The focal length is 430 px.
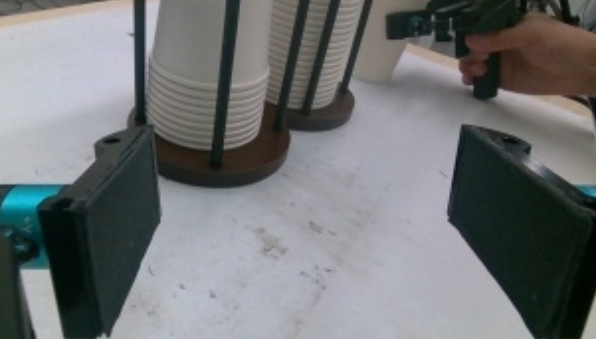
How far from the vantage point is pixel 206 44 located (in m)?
0.22

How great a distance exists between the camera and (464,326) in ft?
0.69

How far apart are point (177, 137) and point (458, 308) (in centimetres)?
17.6

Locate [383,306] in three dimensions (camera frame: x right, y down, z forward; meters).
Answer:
(0.039, 0.064, 0.209)

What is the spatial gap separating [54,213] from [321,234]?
7.16 inches

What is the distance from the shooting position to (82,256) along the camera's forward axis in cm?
6.8

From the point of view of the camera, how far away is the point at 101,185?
0.07 metres

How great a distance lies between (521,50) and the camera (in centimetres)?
41.2

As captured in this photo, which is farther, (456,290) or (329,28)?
(329,28)

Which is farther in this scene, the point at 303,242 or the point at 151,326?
the point at 303,242

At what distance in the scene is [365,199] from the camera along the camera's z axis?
0.900ft

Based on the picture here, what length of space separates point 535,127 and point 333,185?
0.27 metres

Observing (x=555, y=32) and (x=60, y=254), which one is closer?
(x=60, y=254)

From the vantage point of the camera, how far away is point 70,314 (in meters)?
0.07

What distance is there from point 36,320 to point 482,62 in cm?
42.8

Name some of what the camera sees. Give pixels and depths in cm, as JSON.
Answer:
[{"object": "cup", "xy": [375, 52], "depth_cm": 42.4}, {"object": "rack", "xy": [214, 153], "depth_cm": 24.1}]

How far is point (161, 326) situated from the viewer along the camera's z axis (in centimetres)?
17.2

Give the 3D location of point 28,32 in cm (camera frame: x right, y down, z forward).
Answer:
(-24.3, -12.3, 36.5)
